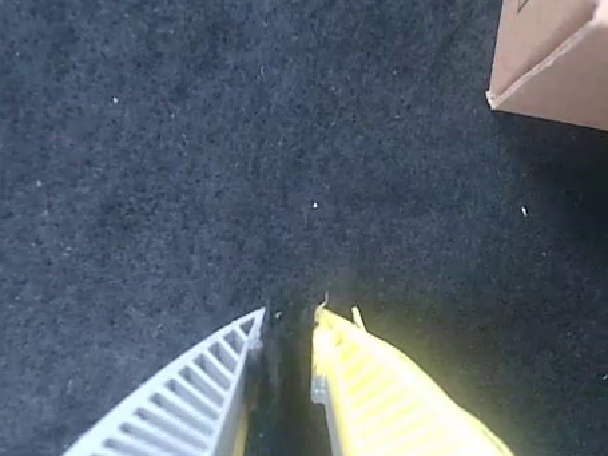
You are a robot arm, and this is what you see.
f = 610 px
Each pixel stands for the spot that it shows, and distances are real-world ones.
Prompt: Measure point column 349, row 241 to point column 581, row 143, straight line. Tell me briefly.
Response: The distance is about 5.8 cm.

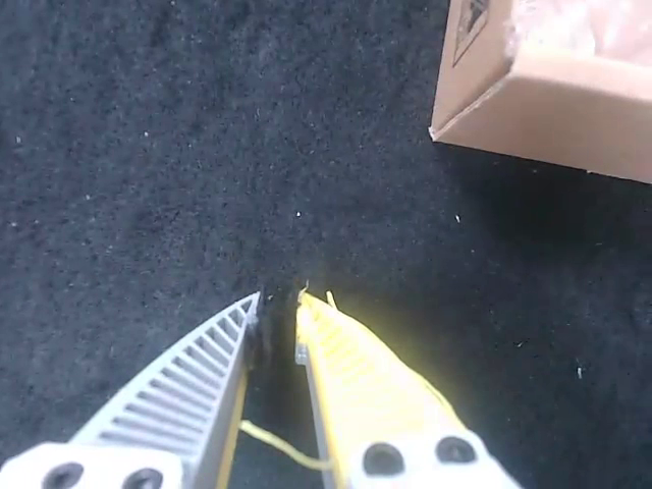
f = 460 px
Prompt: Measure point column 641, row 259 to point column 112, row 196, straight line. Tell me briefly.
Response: The distance is about 15.6 cm.

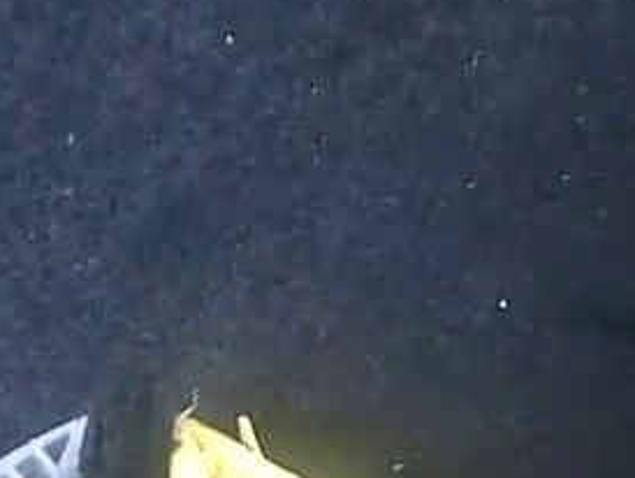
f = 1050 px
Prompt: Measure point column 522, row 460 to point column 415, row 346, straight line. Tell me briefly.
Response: The distance is about 2.0 cm.

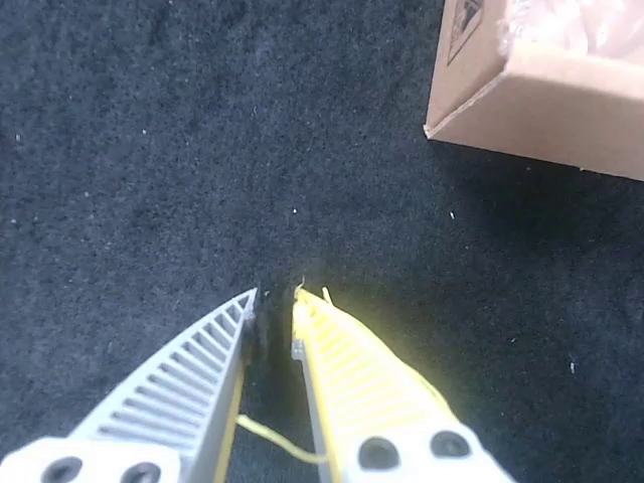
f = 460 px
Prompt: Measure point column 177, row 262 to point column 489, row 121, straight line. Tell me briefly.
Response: The distance is about 9.3 cm.

